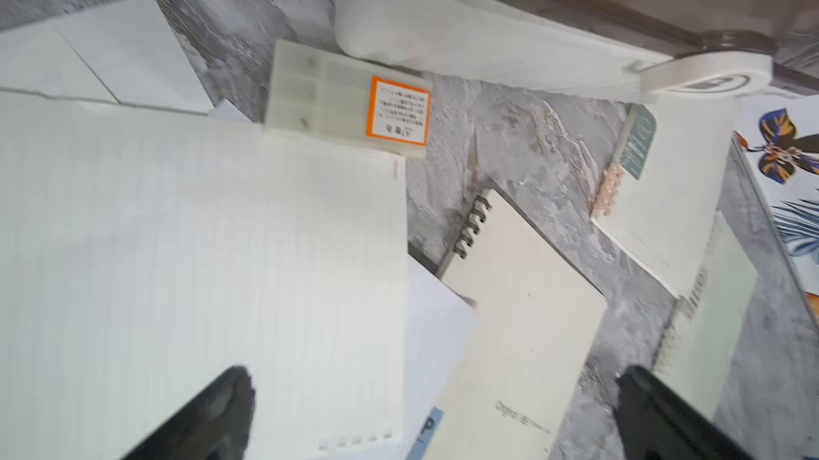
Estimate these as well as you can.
I need to center on the white page located at (132, 250). Shift left or right? Reply in plain English. Relative to my fingers, the white page located at (132, 250) is on my left.
Looking at this photo, what's the depth of the white page located at (132, 250)? Reply in plain English. The white page located at (132, 250) has a depth from the camera of 18.6 centimeters.
